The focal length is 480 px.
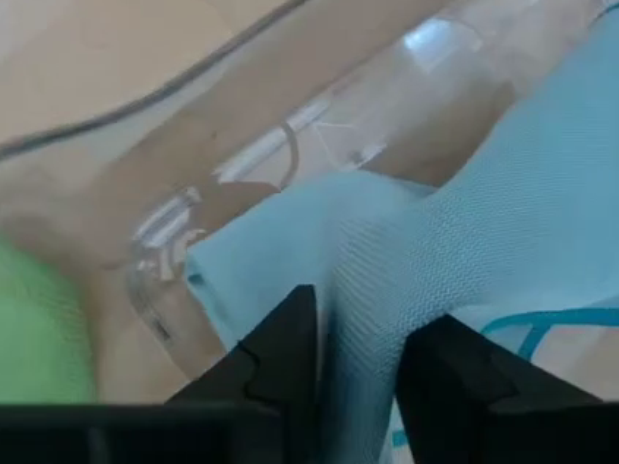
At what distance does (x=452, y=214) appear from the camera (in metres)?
0.094

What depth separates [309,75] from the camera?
17.2cm

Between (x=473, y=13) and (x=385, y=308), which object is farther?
(x=473, y=13)

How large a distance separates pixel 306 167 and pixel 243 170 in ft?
0.075

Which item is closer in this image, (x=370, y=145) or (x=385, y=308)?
(x=385, y=308)

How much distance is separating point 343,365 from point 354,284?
15mm

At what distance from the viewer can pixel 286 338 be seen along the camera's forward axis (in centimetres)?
7.7

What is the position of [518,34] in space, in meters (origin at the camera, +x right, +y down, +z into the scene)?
(0.083, -0.078, 0.185)

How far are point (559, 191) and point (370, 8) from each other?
10.4cm

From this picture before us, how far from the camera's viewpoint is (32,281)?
0.462ft

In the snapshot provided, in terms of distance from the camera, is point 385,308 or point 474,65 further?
point 474,65

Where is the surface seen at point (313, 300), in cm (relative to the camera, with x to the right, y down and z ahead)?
(0.1, 1.4, 9.6)

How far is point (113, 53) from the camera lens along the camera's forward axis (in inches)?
6.34

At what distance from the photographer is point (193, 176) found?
0.167 m

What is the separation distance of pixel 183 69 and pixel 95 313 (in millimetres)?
91

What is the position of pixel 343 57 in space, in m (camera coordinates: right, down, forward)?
(0.012, -0.064, 0.174)

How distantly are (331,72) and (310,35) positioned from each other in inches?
0.59

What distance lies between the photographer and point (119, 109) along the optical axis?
6.39 inches

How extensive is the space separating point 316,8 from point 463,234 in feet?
0.385

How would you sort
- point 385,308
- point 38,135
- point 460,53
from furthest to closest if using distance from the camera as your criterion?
point 460,53 → point 38,135 → point 385,308

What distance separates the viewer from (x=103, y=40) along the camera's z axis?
0.160 metres

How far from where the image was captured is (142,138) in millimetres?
164

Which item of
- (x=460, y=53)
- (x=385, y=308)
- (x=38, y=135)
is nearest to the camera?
(x=385, y=308)
